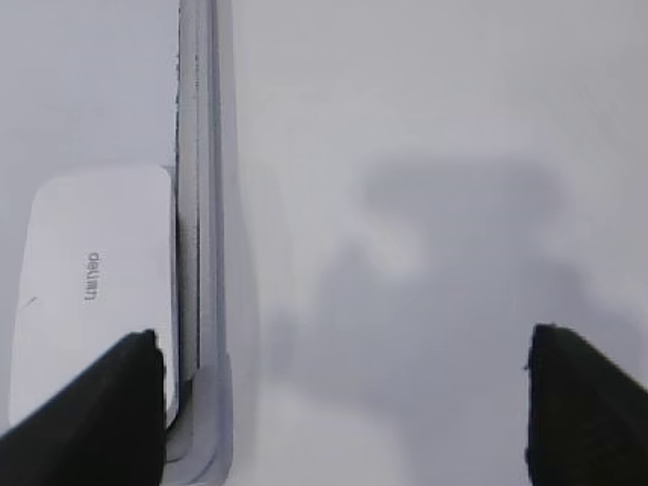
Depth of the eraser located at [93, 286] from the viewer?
310 millimeters
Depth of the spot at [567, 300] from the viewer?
350 millimeters
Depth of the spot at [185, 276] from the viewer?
351 millimeters
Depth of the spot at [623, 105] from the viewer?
419 millimeters
